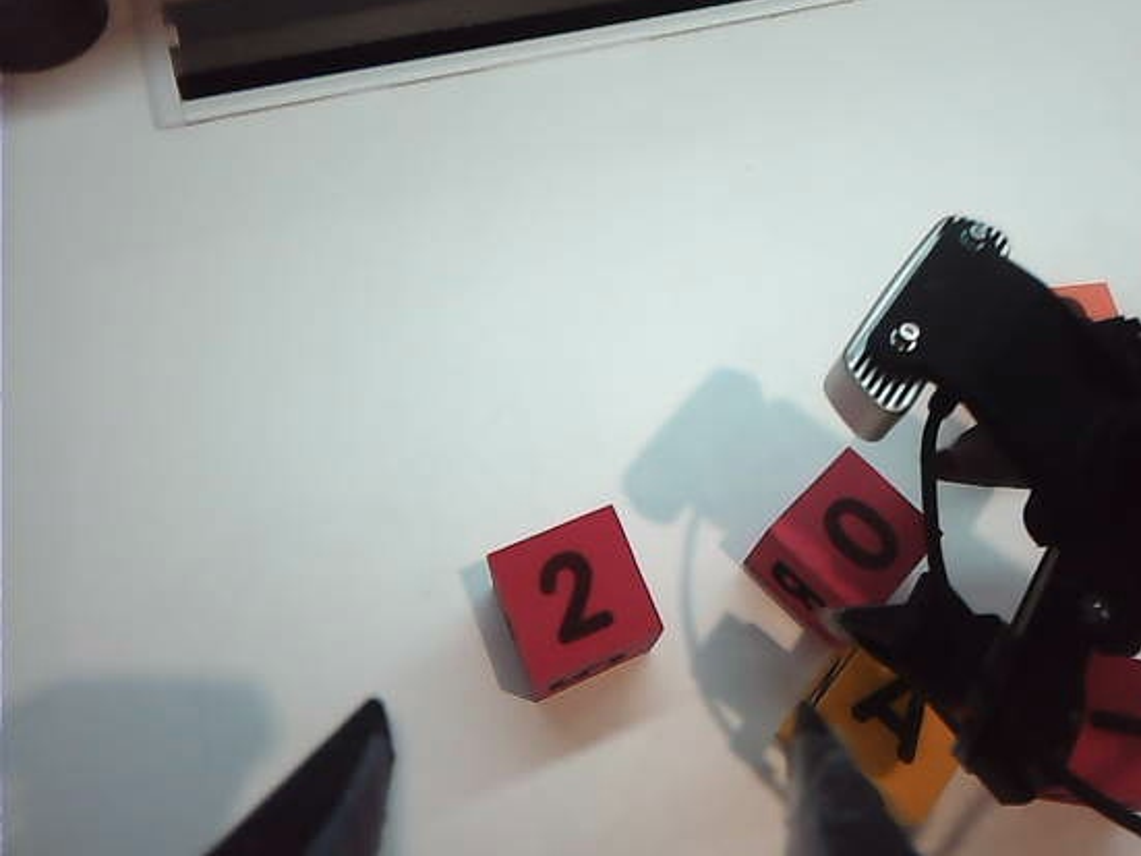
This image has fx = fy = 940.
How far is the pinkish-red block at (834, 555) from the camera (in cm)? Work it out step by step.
Physical size ~ 6.8 cm
Edges: (784, 606), (897, 493)
Apparent size = sqrt((897 - 784)**2 + (606 - 493)**2) = 160 px
Depth = focal length * physical size / apparent size = 940 * 6.8 / 160 = 40.0 cm
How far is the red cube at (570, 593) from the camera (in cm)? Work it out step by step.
Physical size ~ 5.4 cm
Edges: (545, 531), (602, 671)
Apparent size = sqrt((602 - 545)**2 + (671 - 531)**2) = 151 px
Depth = focal length * physical size / apparent size = 940 * 5.4 / 151 = 33.6 cm
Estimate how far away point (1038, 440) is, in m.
0.25
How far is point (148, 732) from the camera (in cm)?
34.9
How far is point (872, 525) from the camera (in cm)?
37.0
